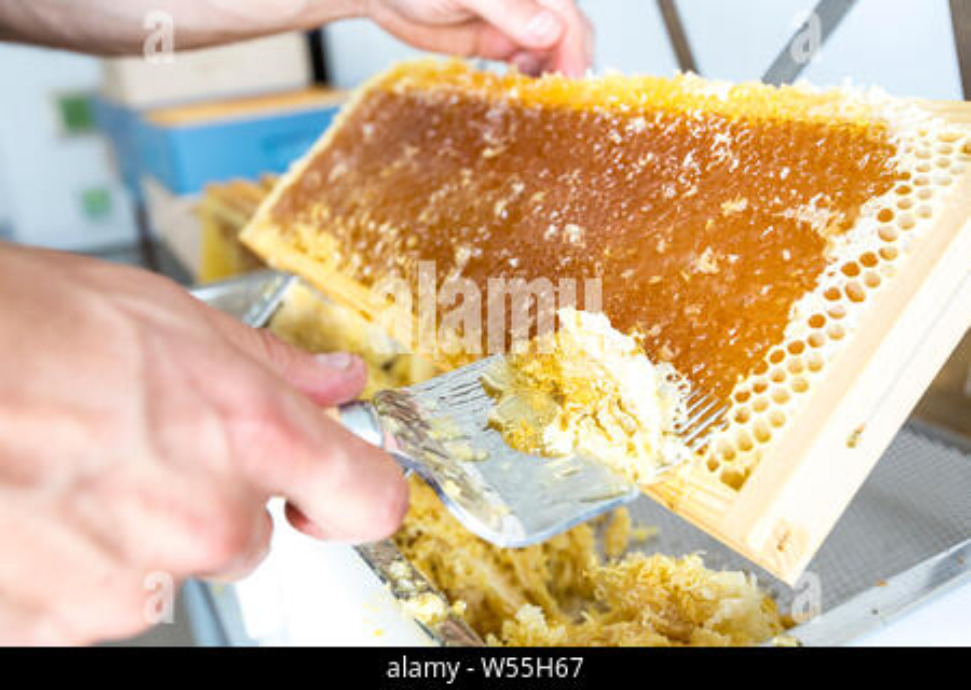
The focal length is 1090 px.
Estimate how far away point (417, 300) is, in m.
0.599
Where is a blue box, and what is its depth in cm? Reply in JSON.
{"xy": [216, 139], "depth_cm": 152.9}
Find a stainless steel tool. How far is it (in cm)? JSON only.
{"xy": [482, 453], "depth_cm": 44.7}
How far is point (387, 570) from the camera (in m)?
0.502
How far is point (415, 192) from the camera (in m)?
0.656
